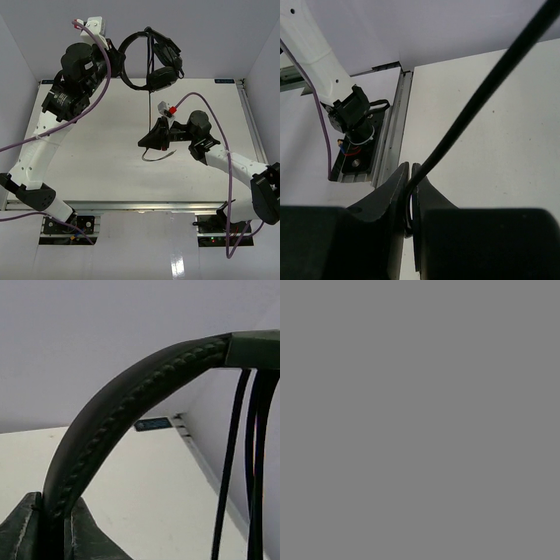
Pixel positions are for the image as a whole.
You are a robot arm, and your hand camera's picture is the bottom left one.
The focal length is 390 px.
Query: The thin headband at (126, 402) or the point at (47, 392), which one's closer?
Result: thin headband at (126, 402)
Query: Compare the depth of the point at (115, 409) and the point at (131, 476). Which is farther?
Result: point at (131, 476)
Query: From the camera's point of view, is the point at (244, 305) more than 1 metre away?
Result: No.
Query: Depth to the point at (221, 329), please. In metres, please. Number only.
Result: 0.831
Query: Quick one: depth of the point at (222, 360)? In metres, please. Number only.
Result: 0.130
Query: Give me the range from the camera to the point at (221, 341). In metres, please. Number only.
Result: 0.131
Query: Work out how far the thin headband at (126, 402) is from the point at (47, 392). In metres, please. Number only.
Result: 0.637
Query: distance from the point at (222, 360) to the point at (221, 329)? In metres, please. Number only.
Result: 0.730
